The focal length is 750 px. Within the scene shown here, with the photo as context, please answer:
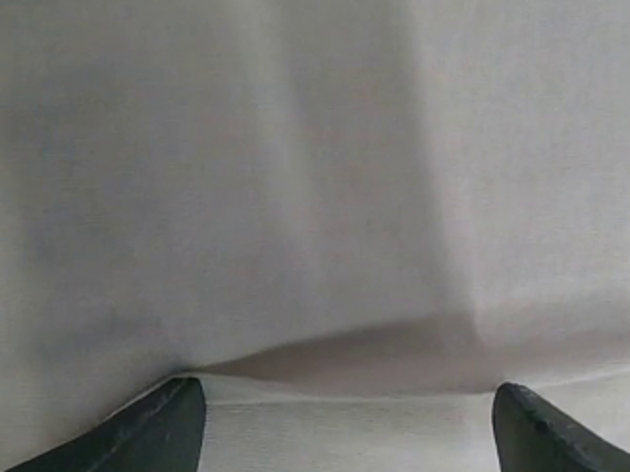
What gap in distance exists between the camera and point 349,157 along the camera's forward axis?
14.3 cm

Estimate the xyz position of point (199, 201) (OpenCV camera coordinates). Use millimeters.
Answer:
(-21, -6, 140)

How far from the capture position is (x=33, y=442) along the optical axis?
0.475ft

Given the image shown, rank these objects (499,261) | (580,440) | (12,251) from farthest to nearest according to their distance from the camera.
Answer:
1. (499,261)
2. (12,251)
3. (580,440)

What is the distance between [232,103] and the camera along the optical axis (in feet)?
0.449

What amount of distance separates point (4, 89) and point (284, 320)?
64 millimetres

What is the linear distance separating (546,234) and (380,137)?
0.042 m

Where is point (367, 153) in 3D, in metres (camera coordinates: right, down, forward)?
(0.010, -0.015, 0.144)

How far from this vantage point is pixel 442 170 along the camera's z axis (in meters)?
0.148

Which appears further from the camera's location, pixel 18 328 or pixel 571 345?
pixel 571 345

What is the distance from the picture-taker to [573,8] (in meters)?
0.145

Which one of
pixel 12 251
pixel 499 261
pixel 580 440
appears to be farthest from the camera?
pixel 499 261

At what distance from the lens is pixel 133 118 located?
13.4 cm

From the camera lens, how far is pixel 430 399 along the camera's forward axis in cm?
16.0

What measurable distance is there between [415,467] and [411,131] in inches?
2.93

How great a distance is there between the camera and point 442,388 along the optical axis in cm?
16.0

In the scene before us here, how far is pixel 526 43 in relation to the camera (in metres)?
0.145

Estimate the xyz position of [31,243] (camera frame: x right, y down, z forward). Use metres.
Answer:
(-0.050, 0.002, 0.135)

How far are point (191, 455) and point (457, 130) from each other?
0.081 m

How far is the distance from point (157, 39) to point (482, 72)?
6.0 centimetres

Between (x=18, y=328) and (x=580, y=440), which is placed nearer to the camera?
(x=580, y=440)

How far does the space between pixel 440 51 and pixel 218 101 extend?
0.138 ft
